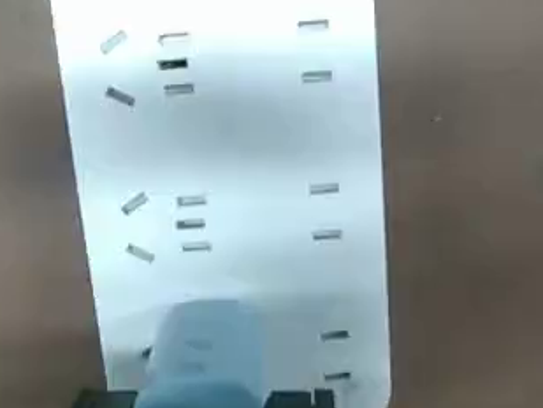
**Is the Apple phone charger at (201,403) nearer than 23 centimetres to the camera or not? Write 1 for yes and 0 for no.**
1

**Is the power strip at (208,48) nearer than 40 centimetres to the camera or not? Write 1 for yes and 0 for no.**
1

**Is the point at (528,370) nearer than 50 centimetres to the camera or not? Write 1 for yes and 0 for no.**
1

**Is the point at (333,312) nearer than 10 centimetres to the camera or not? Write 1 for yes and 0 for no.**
0

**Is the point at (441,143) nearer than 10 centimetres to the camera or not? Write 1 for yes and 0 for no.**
0

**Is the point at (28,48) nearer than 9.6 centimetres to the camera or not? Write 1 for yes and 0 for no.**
0

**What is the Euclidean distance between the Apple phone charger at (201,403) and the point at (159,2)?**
~9.7 centimetres

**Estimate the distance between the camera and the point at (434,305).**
~21.4 centimetres

